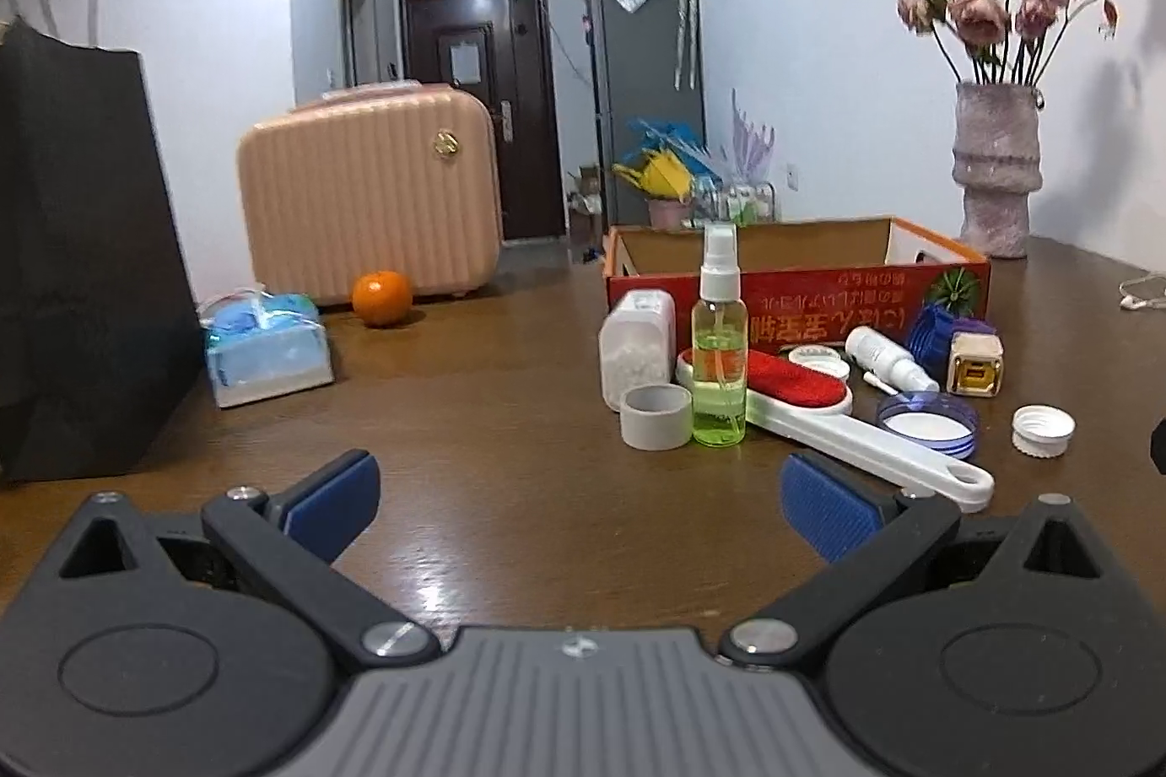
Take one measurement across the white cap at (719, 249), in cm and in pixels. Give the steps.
True span ≈ 4.3 cm
Edges: (719, 222), (719, 301)
Span in pixels = 301 − 222 = 79 px
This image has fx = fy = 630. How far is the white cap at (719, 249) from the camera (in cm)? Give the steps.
Distance from the camera = focal length × true span / span in pixels = 630 × 4.3 / 79 = 34.3 cm
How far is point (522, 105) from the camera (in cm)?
480.8
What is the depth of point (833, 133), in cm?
172.6
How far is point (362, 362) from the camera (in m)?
0.546
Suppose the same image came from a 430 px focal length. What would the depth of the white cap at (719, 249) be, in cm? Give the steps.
Distance from the camera = focal length × true span / span in pixels = 430 × 4.3 / 79 = 23.4 cm
